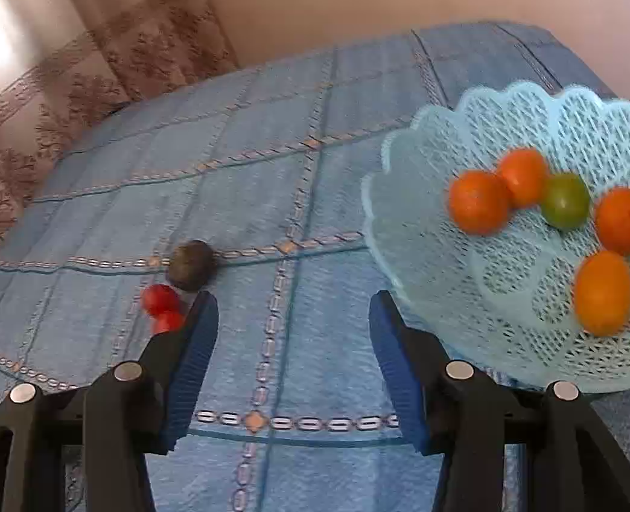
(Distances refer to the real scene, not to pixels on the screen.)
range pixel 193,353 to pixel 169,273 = 18.7 centimetres
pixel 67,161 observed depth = 52.1 centimetres
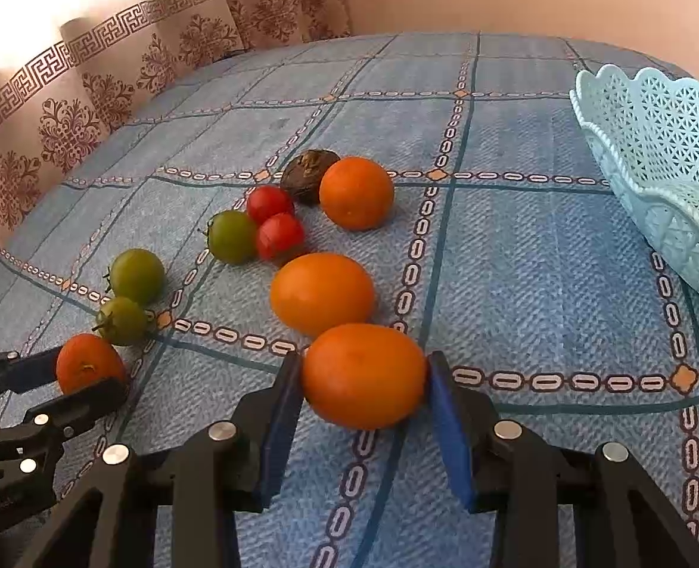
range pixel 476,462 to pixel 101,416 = 16.1 centimetres
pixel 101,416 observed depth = 13.6 centimetres
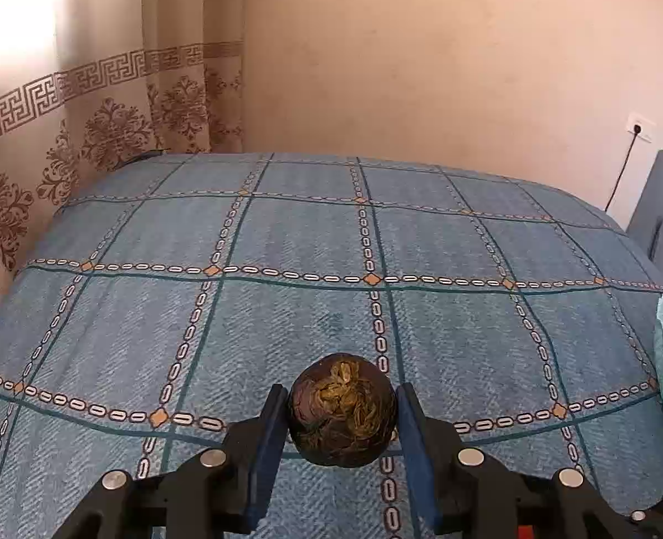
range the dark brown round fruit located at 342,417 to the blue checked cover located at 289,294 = 15.2 centimetres
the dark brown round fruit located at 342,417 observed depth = 10.0 centimetres
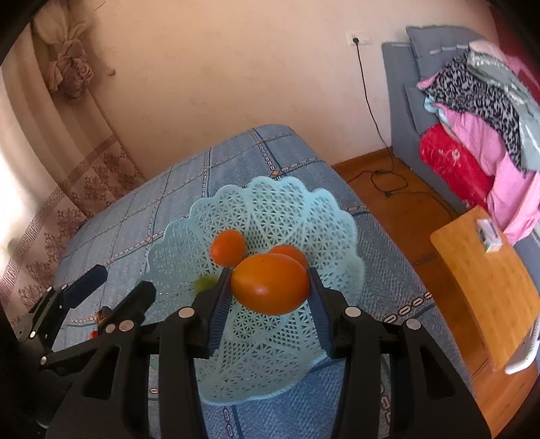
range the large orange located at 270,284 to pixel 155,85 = 118.3 centimetres
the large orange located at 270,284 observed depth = 9.8 centimetres
